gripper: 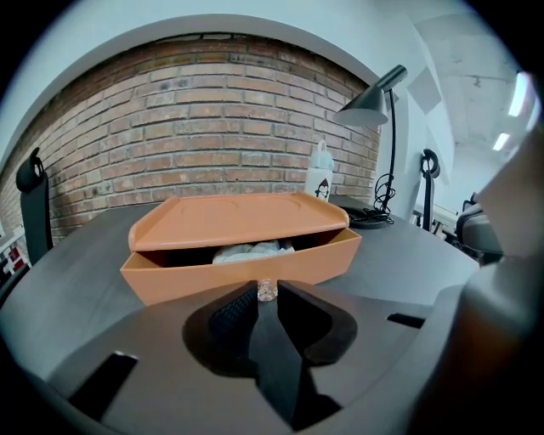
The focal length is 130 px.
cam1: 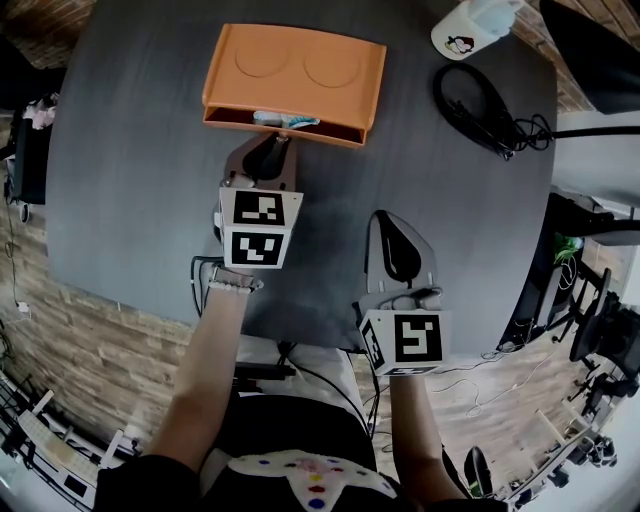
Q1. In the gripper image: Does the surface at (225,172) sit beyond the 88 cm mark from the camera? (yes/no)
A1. No.

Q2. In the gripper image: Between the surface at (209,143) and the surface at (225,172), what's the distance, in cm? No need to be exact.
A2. Approx. 13 cm.

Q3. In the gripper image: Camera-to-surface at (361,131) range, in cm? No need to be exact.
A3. Approx. 57 cm.

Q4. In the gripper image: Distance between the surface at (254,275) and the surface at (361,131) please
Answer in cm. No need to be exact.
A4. Approx. 90 cm.

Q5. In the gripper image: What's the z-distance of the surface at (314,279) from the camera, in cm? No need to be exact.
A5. Approx. 14 cm.

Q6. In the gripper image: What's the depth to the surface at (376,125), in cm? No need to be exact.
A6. Approx. 27 cm.

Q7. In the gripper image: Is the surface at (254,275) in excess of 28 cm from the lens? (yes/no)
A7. No.

